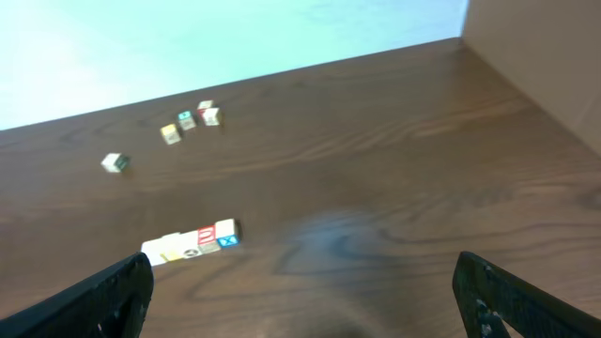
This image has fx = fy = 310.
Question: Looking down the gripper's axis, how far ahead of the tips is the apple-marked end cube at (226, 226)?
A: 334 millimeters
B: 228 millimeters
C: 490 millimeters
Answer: A: 334 millimeters

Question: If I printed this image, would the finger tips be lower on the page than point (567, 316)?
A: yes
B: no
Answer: B: no

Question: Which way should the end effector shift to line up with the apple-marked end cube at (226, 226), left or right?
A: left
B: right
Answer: A: left

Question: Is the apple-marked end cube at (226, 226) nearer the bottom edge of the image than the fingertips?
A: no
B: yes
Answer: A: no

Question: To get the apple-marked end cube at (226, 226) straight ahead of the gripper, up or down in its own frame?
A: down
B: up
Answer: A: down

